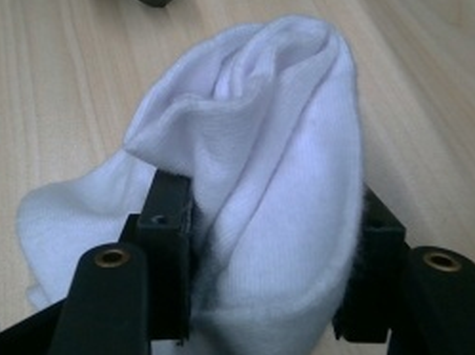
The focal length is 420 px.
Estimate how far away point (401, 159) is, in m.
0.15
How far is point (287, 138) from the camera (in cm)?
8.6
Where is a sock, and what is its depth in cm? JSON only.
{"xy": [266, 182], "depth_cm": 8.6}
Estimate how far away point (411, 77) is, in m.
0.16
